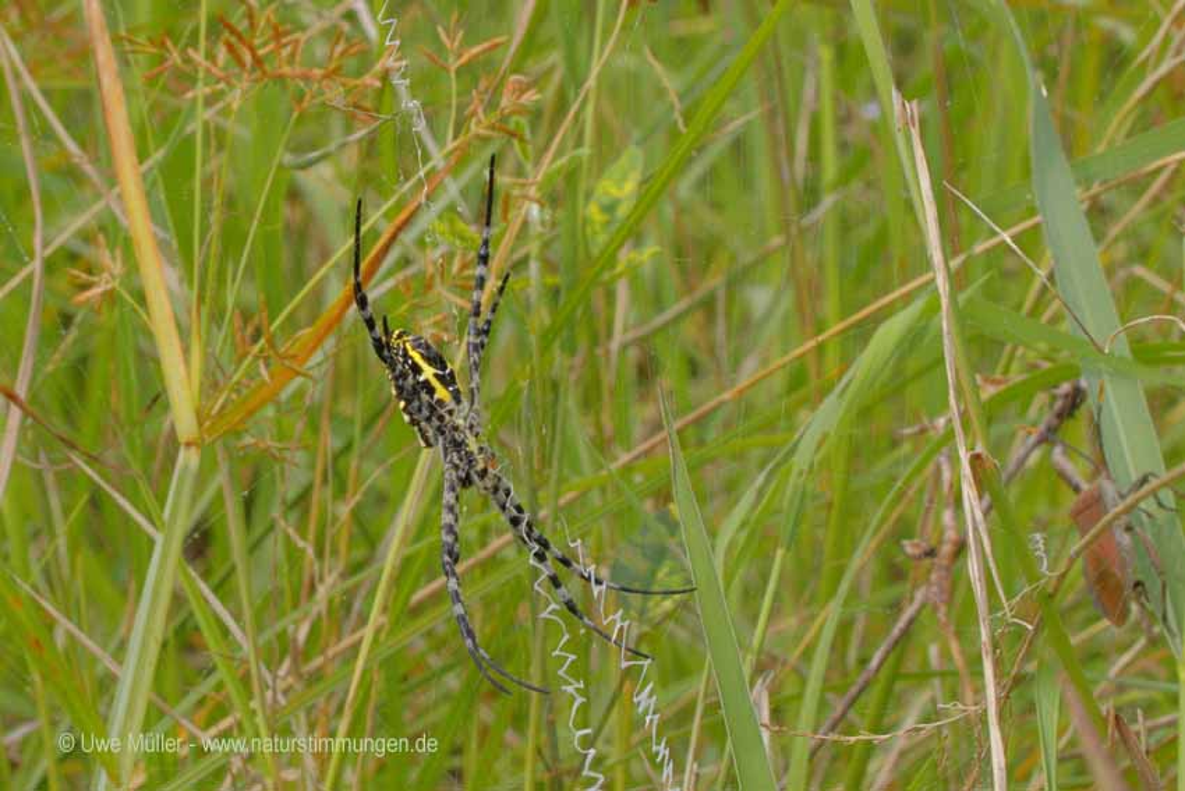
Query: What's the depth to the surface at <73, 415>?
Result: Around 12.4 inches
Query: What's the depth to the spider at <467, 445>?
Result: Around 10.5 inches
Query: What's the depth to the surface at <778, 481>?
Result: Around 9.9 inches
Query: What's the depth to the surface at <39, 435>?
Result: Around 12.1 inches
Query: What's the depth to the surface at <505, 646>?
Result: Around 10.9 inches
